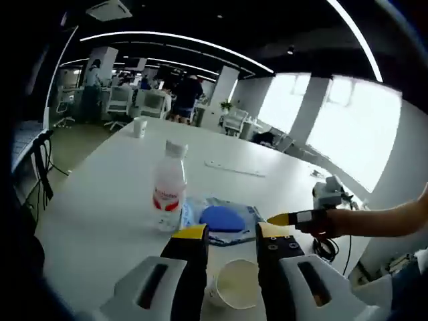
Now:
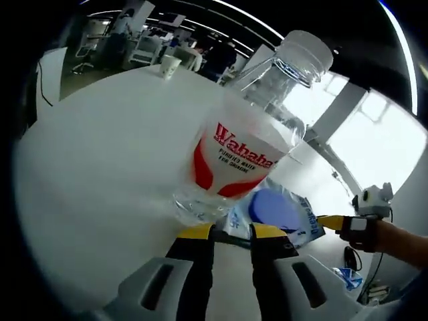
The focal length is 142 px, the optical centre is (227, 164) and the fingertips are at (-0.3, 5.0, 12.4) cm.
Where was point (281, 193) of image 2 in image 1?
[228, 207]
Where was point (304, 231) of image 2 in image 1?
[248, 230]
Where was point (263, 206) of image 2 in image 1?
[211, 218]
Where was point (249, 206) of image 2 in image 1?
[199, 219]
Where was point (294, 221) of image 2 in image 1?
[240, 224]
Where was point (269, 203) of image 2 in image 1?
[217, 215]
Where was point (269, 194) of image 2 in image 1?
[216, 209]
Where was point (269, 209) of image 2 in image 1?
[216, 219]
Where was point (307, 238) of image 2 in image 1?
[250, 235]
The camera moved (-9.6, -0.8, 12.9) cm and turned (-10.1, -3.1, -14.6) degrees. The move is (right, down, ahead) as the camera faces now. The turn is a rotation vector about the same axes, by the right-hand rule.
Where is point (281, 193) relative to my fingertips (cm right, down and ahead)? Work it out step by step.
Same point in image 1: (228, 207)
Lens distortion: too large to triangulate
Estimated depth ≈ 24.7 cm
Right of the camera ≈ 10.1 cm
Down from the camera ≈ 5.4 cm
From the fingertips = (right, down, depth) - fingertips = (10.1, 5.4, 24.7) - (-0.3, 5.0, 12.4) = (10.4, 0.4, 12.3) cm
Is that point where the fingertips would close? no
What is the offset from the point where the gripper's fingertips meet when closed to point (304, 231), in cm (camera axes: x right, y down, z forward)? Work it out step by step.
Same point in image 1: (248, 230)
Lens distortion: too large to triangulate
Estimated depth ≈ 20.6 cm
Right of the camera ≈ 13.7 cm
Down from the camera ≈ 11.8 cm
From the fingertips = (right, down, depth) - fingertips = (13.7, 11.8, 20.6) - (-0.3, 5.0, 12.4) = (14.0, 6.8, 8.2) cm
Is that point where the fingertips would close? no
